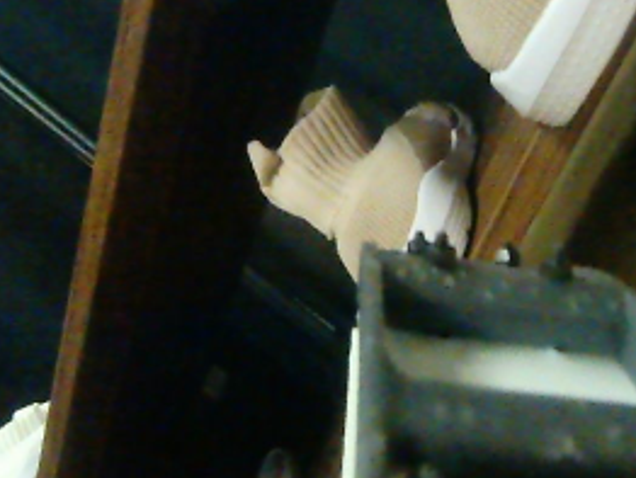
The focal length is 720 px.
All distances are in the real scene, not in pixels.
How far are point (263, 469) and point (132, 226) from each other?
Approximately 188mm
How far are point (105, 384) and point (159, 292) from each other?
Approximately 44mm
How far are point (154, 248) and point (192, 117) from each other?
Approximately 59mm
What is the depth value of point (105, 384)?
Approximately 334mm
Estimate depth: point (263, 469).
Approximately 418mm
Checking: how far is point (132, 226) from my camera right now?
Approximately 284mm
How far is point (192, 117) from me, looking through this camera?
Approximately 278mm
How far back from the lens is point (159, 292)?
Approximately 328mm
